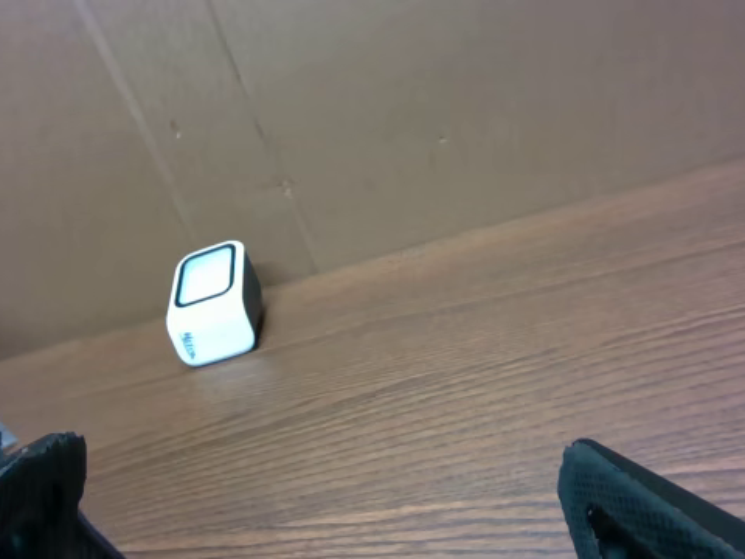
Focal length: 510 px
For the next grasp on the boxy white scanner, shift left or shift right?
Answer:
left
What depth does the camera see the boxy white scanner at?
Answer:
approx. 52.4 cm
